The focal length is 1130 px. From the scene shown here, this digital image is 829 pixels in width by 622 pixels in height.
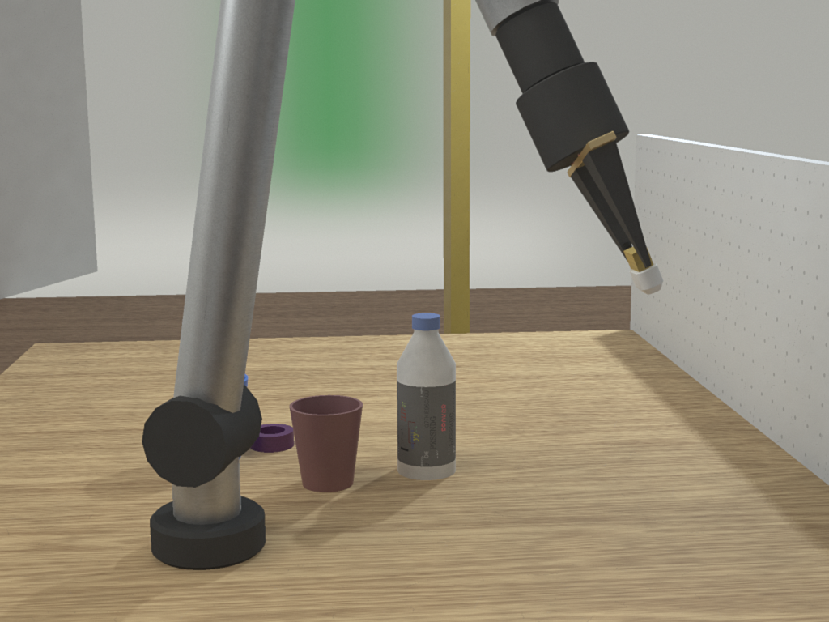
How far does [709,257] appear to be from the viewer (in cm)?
154.3

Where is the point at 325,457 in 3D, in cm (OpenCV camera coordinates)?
(-9.2, 15.0, 116.4)

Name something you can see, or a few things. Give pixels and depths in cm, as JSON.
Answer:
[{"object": "plug", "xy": [644, 274], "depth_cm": 88.3}, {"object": "bottle", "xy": [426, 403], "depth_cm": 119.5}]

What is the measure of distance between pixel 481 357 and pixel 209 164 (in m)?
0.882

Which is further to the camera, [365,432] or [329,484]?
[365,432]

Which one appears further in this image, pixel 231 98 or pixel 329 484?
pixel 329 484

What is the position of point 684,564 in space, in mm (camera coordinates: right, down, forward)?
(238, 223, 997)

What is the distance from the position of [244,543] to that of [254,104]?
1.253 ft

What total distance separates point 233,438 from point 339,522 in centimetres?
17.1

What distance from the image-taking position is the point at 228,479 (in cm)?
100.4

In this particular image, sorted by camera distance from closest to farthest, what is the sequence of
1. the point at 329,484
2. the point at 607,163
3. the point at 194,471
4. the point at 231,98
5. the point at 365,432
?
the point at 607,163, the point at 231,98, the point at 194,471, the point at 329,484, the point at 365,432

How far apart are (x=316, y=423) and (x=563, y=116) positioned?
44.2cm

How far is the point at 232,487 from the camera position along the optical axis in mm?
1011

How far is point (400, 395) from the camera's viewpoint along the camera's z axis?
1210 mm

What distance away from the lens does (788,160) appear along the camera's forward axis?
1.273 meters

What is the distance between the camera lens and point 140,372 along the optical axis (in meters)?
1.671

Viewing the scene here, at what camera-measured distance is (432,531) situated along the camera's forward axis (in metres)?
1.072

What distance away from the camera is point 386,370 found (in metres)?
1.677
